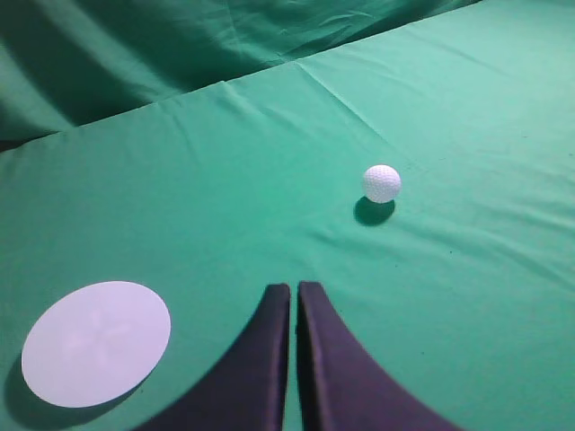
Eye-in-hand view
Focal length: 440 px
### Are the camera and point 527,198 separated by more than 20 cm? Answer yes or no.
Yes

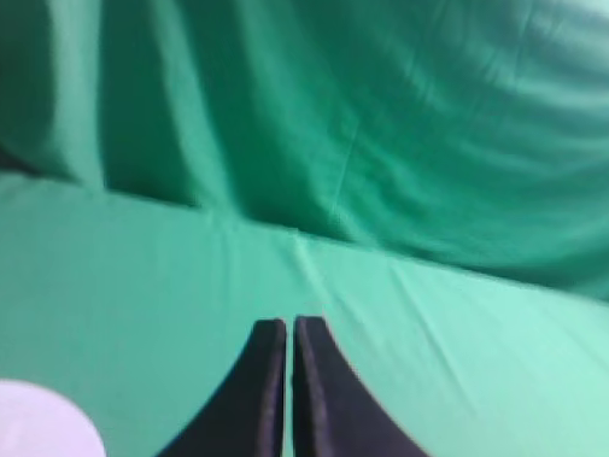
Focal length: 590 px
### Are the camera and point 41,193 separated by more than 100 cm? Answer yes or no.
No

